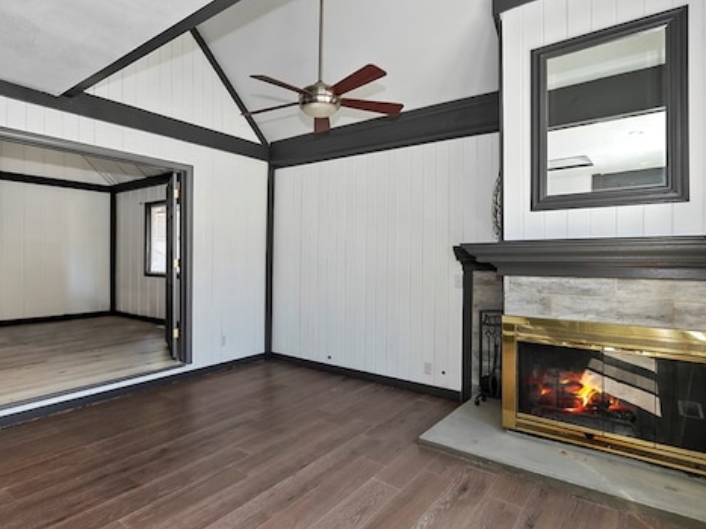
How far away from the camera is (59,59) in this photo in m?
2.79

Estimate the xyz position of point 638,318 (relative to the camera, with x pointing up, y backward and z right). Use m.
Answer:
(-0.34, -2.96, 1.82)

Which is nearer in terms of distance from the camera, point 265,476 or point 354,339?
point 265,476

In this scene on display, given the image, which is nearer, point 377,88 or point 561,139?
point 561,139

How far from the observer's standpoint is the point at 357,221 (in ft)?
16.1

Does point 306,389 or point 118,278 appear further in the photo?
point 118,278

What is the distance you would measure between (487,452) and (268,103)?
4.24 metres

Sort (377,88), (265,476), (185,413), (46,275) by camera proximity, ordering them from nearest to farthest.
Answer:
1. (265,476)
2. (185,413)
3. (377,88)
4. (46,275)

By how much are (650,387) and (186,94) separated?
488 centimetres

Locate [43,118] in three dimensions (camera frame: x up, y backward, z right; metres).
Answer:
(1.25, -3.41, -2.66)

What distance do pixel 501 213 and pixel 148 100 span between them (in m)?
3.58

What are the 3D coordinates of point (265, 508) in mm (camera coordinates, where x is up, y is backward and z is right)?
(-1366, -2372, -499)

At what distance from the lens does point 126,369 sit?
14.7ft

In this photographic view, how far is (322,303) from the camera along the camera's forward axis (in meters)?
5.19

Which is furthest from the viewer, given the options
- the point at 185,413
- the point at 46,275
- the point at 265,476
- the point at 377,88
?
the point at 46,275

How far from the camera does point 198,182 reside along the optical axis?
4.72m

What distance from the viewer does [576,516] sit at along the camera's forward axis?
2.48m

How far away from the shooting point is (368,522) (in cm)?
231

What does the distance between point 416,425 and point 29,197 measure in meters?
7.85

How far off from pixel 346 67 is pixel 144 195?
18.4 feet

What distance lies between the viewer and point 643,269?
2.92 metres

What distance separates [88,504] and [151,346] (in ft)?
12.0

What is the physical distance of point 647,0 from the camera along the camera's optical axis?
9.28 ft
